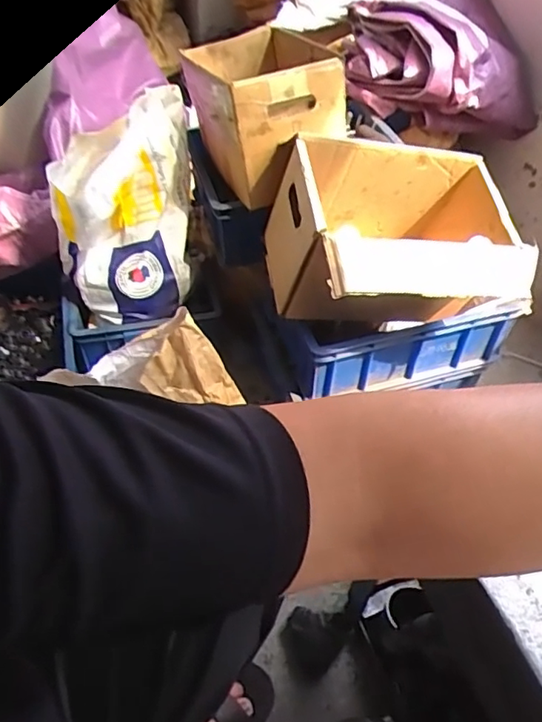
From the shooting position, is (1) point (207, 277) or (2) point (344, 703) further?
(1) point (207, 277)

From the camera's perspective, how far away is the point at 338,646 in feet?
2.801

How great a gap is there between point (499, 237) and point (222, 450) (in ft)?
2.364

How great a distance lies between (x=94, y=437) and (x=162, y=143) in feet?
2.835

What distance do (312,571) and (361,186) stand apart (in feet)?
2.535

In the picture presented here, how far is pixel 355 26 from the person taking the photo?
126.0 centimetres

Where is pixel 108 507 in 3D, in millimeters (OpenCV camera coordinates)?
(-64, 58, 228)

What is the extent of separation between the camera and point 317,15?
1292 millimetres

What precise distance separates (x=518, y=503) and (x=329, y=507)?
0.268ft

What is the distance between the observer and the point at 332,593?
0.915 metres

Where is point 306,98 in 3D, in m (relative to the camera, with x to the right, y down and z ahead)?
(0.054, -0.405, 0.889)

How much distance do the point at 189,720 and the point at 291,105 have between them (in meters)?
0.814

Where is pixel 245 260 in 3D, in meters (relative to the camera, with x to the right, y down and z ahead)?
(-0.048, -0.187, 1.072)

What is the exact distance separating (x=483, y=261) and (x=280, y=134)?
0.378 meters

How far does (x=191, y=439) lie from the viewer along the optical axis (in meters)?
0.251

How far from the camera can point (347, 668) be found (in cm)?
84.1

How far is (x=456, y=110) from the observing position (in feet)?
3.690

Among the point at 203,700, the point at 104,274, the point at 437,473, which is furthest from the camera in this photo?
the point at 104,274

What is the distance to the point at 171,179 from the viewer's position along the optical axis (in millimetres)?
1005

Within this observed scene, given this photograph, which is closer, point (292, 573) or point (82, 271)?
point (292, 573)

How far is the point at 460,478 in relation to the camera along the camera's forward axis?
247 mm

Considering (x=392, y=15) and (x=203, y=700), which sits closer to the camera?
(x=203, y=700)

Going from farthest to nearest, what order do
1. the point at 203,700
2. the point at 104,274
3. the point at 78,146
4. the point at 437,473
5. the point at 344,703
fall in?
the point at 104,274
the point at 78,146
the point at 344,703
the point at 203,700
the point at 437,473
